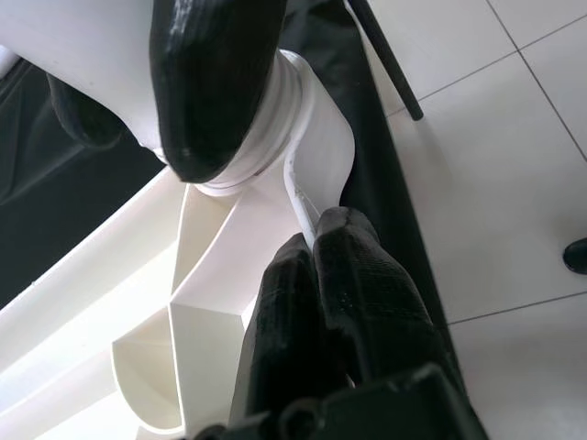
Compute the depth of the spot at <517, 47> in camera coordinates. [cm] About 86.6 centimeters.
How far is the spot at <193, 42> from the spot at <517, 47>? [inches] About 40.3 inches.
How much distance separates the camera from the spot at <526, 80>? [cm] About 84.5 centimeters.
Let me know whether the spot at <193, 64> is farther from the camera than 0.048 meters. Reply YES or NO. YES.
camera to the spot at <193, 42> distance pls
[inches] About 2.8 inches.
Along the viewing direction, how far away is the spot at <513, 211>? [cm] About 80.0 centimeters.
